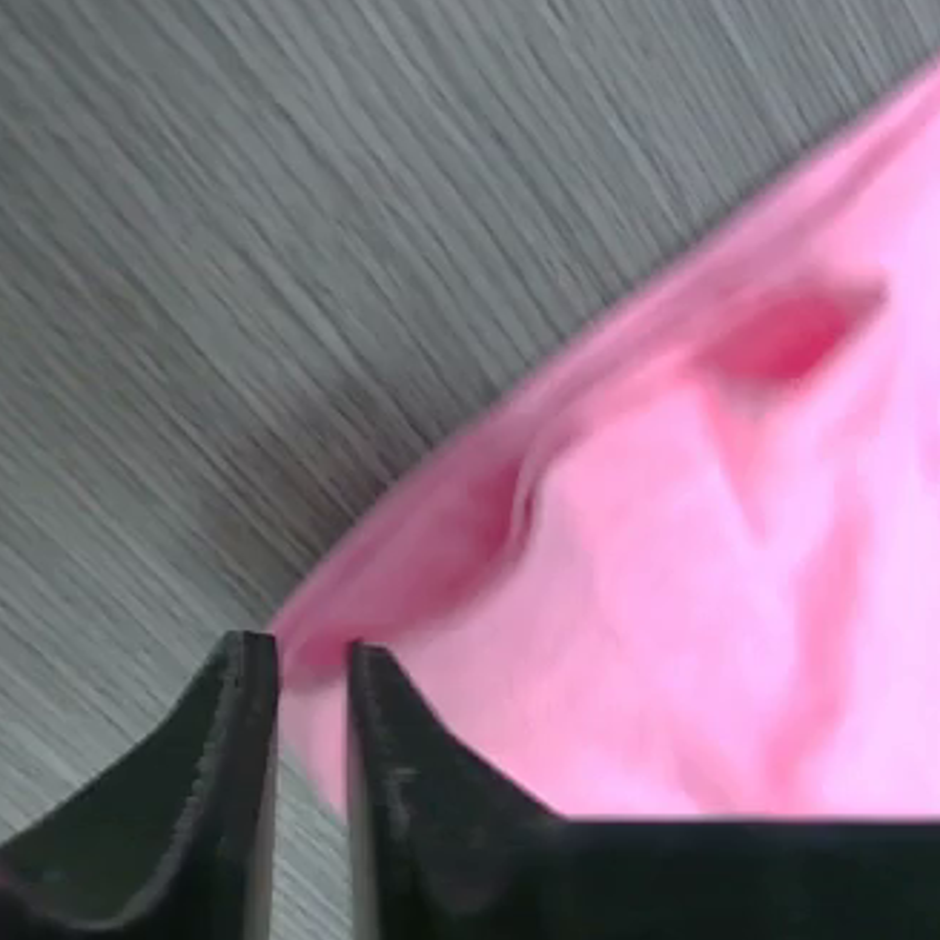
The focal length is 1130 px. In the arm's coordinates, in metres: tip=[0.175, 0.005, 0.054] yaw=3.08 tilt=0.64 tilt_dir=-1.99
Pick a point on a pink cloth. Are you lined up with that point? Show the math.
Pink cloth: at (861, 525)
Spot straight below the gripper: (242, 568)
Offset right in the picture ≈ 0.114 m
Offset up in the picture ≈ 0.002 m
Picture right, in the arm's axes = (cos(yaw), sin(yaw)) = (cos(3.08), sin(3.08)) = (-0.998, 0.062)
Picture up, in the arm's axes = (-sin(yaw), cos(yaw)) = (-0.062, -0.998)
Move = offset right · picture right + offset up · picture up = 0.114 · (-0.998, 0.062) + 0.002 · (-0.062, -0.998) = (-0.114, 0.005) m
Target = tip + move = (0.175, 0.005) + (-0.114, 0.005) = (0.061, 0.010) m
Length of the move = √((-0.114)² + 0.005²) = 0.114 m
Lined up (within 0.02 m)? 0.114 ≥ 0.02, so no
